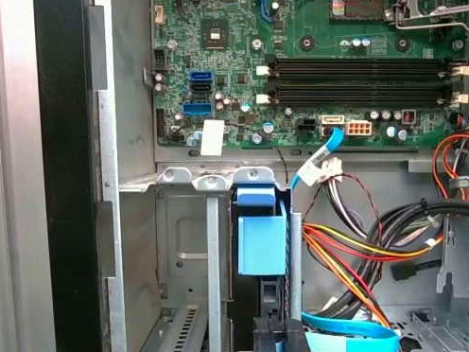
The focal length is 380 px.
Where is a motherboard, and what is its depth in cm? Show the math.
Position in the image: (287, 50)
Edge pixels: (153, 54), (463, 54)
Apparent size = 463 - 153 = 310 px
Actual size ≈ 24.1 cm
Distance from the camera = focal length · actual size / apparent size = 380 · 24.1 / 310 = 29.5 cm
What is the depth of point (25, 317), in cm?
33.3
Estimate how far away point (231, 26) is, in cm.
28.7
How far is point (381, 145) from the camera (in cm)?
29.9
